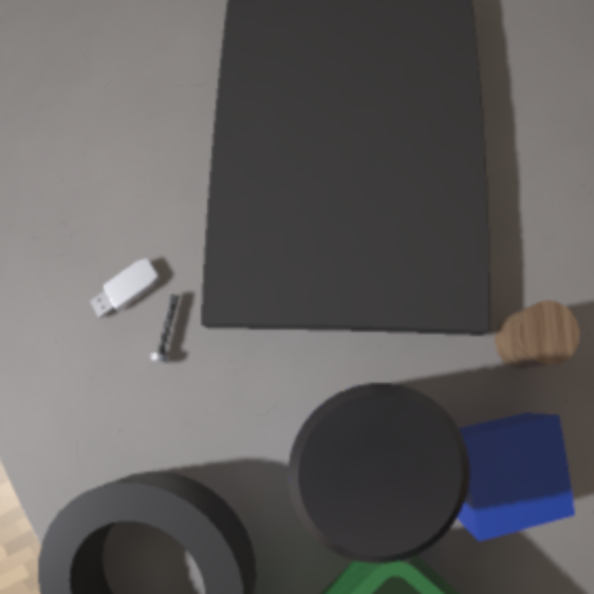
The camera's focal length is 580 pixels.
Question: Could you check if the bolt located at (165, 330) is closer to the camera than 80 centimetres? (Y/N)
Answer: Y

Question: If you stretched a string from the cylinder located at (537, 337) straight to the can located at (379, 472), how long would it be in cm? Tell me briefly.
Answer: ~12.6 centimetres

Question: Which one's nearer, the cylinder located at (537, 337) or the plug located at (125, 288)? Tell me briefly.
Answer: Pretty sure it's the cylinder.

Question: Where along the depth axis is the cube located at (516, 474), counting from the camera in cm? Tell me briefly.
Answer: The depth is 25.6 centimetres.

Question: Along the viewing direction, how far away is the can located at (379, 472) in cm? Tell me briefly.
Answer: Its depth is about 19.4 centimetres.

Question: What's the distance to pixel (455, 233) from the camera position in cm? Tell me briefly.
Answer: It's roughly 31.0 centimetres from the lens.

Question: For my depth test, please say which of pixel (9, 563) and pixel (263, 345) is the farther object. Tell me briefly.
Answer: I think pixel (9, 563).

